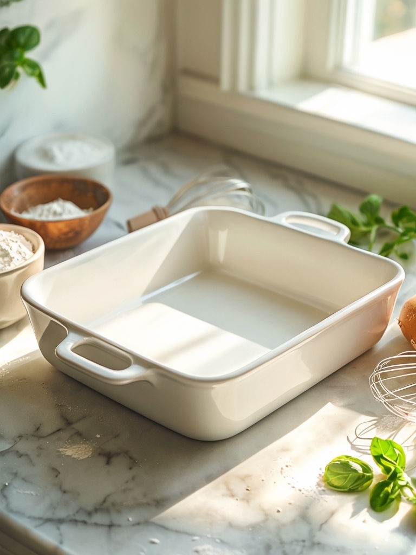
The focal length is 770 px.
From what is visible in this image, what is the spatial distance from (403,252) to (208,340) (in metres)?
0.30

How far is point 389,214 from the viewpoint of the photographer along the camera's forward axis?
0.97 meters

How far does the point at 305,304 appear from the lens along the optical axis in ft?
2.47

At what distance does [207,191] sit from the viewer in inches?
35.5

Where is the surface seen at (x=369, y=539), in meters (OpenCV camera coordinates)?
(0.11, 0.17, 0.50)

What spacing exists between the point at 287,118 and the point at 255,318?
0.44 meters

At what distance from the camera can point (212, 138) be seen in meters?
1.20

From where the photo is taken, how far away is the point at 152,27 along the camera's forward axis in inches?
44.4

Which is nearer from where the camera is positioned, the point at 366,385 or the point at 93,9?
the point at 366,385

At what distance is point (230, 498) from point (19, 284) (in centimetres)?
30

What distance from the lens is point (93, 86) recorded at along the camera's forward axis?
3.54 ft

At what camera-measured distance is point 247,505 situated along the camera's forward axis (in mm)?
533

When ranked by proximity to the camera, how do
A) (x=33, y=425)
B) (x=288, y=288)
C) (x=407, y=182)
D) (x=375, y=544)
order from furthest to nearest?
(x=407, y=182) → (x=288, y=288) → (x=33, y=425) → (x=375, y=544)

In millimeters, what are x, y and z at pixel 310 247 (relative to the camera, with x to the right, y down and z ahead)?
(99, -29, 743)

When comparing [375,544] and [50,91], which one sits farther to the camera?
[50,91]

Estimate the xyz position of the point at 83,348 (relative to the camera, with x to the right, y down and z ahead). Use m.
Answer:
(-0.10, 0.05, 0.60)

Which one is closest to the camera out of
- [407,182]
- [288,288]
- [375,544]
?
[375,544]

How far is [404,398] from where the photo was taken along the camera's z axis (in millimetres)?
640

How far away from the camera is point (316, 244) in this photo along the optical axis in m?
0.74

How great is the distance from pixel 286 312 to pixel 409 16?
53 centimetres

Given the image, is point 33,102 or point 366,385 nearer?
point 366,385

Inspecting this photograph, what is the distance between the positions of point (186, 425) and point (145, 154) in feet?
2.15

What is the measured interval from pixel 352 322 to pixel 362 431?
0.09 metres
